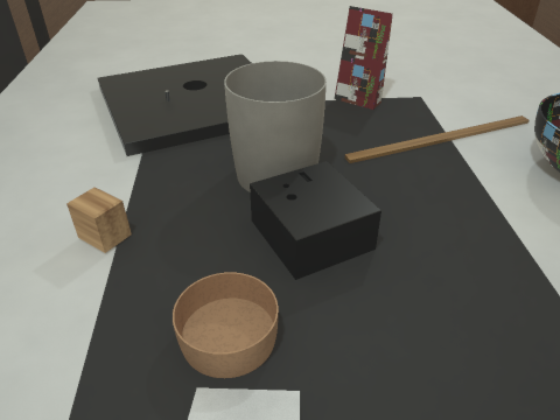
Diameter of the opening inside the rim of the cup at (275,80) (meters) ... 0.082 metres
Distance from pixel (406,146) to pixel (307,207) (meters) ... 0.184 metres
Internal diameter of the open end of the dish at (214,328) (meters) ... 0.062 metres
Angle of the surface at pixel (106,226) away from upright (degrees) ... 0°
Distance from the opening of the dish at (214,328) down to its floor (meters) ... 0.022 metres
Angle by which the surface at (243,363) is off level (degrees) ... 86°
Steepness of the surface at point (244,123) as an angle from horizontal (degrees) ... 89°
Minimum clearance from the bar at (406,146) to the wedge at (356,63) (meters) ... 0.081 metres
